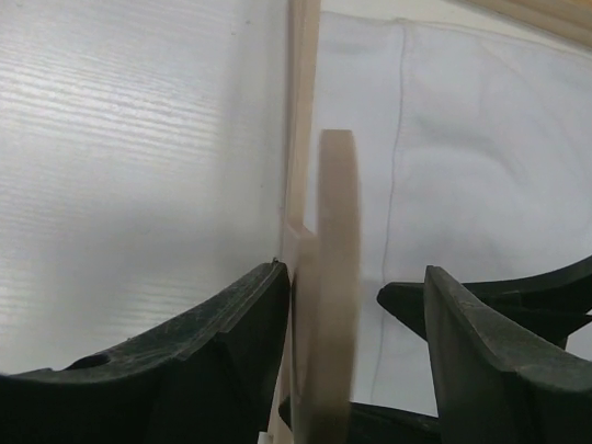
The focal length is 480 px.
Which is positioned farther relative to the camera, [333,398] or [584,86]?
[584,86]

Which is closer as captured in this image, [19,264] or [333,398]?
[333,398]

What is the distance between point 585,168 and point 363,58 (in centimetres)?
23.1

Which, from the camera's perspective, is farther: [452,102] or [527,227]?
[527,227]

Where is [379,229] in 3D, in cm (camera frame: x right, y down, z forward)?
(5.9, 0.5, 32.7)

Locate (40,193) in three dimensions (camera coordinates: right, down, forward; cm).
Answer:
(-12.9, -1.5, 26.5)

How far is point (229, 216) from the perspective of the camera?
0.30 metres

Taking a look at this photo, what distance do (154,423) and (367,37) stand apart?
0.30 metres

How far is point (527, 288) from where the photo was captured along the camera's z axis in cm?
20.8

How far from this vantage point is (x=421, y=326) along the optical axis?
24.3 centimetres

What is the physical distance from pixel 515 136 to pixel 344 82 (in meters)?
0.15

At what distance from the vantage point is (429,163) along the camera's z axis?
0.34m

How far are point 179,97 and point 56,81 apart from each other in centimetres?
5.9

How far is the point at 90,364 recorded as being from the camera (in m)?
0.08

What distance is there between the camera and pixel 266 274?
133 millimetres

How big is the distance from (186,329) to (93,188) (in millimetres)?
201

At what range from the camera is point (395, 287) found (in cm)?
24.6

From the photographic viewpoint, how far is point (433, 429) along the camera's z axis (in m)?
0.16

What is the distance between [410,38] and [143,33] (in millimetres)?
170

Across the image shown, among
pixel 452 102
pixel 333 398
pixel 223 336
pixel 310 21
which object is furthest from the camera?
pixel 452 102

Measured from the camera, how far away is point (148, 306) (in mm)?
286

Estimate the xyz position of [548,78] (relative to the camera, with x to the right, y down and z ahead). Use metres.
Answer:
(0.207, -0.118, 0.363)

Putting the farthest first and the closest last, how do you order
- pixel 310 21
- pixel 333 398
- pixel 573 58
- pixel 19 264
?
pixel 573 58 → pixel 310 21 → pixel 19 264 → pixel 333 398
